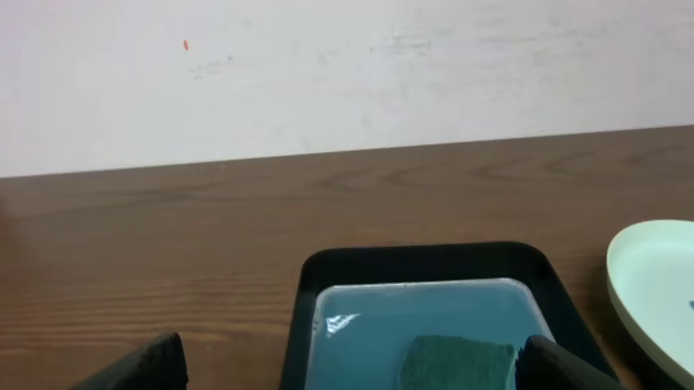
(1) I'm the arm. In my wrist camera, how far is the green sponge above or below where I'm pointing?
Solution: 122 millimeters down
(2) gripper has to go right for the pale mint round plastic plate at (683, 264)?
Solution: yes
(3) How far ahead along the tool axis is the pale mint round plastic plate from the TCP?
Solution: 194 millimeters
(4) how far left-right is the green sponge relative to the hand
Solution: 64 millimeters to the right
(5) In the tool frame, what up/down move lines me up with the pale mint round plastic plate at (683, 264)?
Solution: 103 millimeters down
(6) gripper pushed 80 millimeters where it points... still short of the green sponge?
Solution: yes
